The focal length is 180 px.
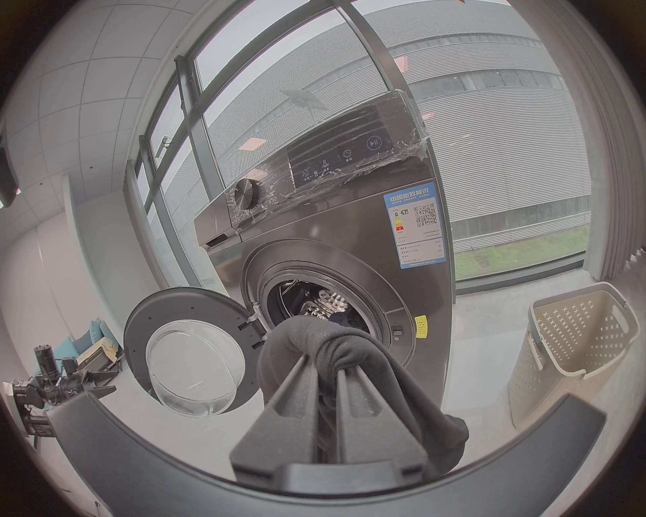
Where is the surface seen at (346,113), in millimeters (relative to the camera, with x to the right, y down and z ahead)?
(30, -191, 191)

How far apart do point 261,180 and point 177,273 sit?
308.0 cm

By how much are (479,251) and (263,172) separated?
3.693 feet

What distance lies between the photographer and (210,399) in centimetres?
39.9

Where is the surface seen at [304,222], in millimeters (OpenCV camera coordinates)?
(-32, -57, 282)

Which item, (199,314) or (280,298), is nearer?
(199,314)

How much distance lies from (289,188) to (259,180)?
0.237ft

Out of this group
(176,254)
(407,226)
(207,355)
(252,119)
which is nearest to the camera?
(407,226)

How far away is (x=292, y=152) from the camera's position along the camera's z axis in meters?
0.243

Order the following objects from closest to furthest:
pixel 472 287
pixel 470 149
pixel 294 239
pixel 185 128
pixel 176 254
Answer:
1. pixel 294 239
2. pixel 470 149
3. pixel 472 287
4. pixel 185 128
5. pixel 176 254

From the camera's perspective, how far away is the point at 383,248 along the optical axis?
246 mm

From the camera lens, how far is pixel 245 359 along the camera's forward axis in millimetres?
455

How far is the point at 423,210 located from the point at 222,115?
1750 mm

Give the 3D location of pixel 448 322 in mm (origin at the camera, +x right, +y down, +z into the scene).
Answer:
(210, 110, 246)

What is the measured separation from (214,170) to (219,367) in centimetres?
153.2

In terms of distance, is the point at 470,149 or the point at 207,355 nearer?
the point at 207,355

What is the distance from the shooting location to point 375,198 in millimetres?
221

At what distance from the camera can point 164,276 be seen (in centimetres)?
254.5

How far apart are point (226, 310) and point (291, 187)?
372 mm

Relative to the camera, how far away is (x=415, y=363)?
0.310m

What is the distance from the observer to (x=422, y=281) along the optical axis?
24.0 cm

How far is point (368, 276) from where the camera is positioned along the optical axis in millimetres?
280

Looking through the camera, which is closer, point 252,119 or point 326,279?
point 326,279
